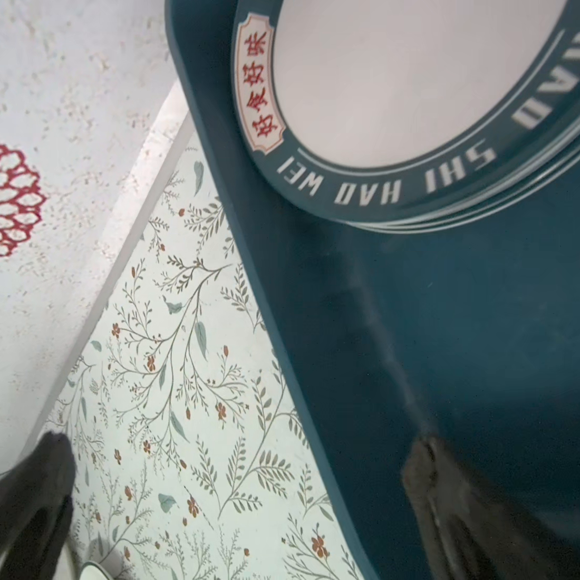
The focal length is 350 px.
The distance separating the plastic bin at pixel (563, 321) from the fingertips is 0.15m.
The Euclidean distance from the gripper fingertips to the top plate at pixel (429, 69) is 0.15m.
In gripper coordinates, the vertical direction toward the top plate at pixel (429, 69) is up.
